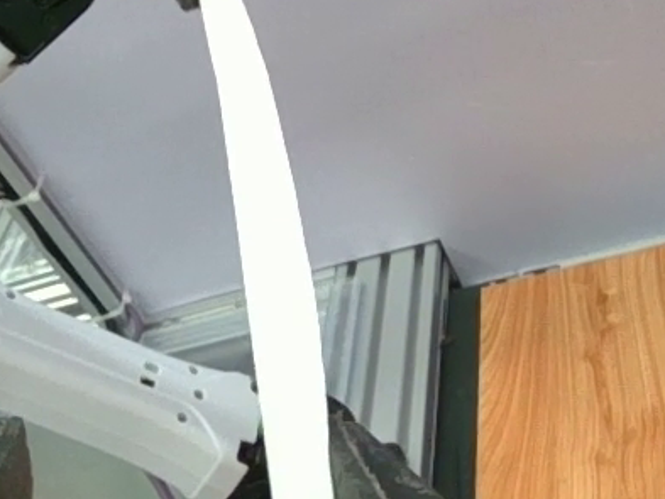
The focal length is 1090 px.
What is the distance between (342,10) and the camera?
78.4 cm

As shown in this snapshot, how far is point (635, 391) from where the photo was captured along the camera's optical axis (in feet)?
2.36

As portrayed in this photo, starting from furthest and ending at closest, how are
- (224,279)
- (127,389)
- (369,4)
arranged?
(224,279) → (369,4) → (127,389)

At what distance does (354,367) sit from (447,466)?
5.11 inches

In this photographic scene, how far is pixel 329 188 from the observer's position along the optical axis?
88.3 centimetres

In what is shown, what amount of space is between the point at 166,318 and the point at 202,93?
9.38 inches

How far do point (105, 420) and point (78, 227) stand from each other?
398mm

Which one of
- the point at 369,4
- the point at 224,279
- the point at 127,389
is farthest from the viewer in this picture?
the point at 224,279

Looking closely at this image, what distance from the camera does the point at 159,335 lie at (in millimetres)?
977

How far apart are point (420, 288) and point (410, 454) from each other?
16.5cm

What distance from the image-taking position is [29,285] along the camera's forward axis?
99.5 centimetres

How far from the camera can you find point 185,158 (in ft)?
2.90

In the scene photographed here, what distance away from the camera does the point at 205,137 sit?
0.87 m

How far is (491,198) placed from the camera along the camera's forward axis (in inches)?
34.39

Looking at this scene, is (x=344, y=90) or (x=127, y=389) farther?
(x=344, y=90)

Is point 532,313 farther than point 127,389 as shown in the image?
Yes

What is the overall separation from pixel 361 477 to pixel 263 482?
48.2 cm

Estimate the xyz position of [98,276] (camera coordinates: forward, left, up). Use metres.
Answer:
(0.962, 0.211, -0.024)

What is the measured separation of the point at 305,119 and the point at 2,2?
1.483 ft

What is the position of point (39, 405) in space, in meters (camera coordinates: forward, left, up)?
(0.568, 0.158, -0.083)

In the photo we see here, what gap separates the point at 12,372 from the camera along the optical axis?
21.86 inches

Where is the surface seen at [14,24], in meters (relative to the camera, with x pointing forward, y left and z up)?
(0.410, 0.122, 0.086)

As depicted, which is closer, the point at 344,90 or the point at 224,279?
the point at 344,90
